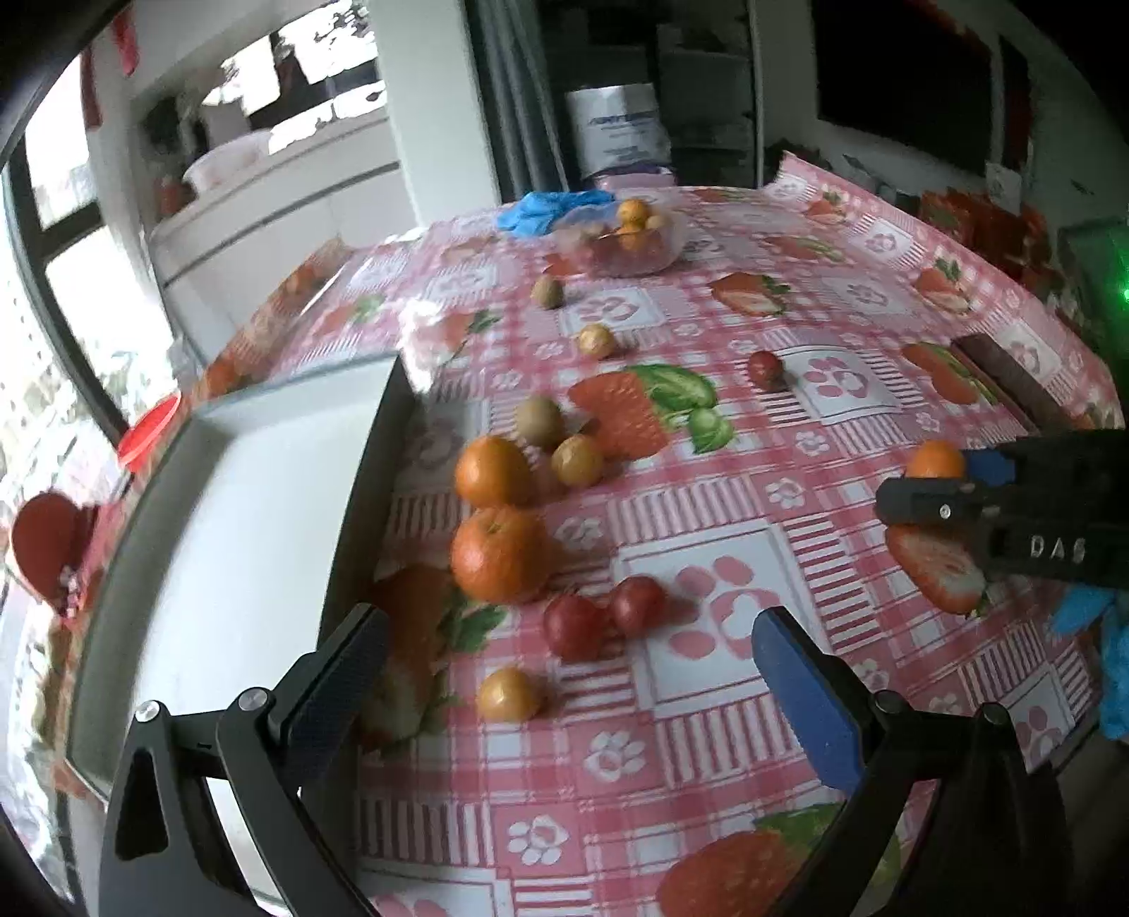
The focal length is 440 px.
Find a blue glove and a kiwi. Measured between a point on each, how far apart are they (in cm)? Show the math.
Blue glove: at (543, 208), depth: about 48.7 cm
Kiwi: at (540, 421), depth: about 21.1 cm
Gap across the image: about 32.9 cm
Depth gap = 48.7 - 21.1 = 27.6 cm
Total distance = sqrt(gap across the image^2 + depth gap^2) = sqrt(32.9^2 + 27.6^2) = 42.9 cm
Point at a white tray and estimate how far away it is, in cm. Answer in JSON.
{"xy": [233, 508], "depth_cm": 22.4}
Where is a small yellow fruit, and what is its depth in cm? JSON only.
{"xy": [506, 695], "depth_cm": 13.1}
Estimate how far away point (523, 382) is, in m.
0.269
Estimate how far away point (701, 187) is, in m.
0.589
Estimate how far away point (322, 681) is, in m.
0.072
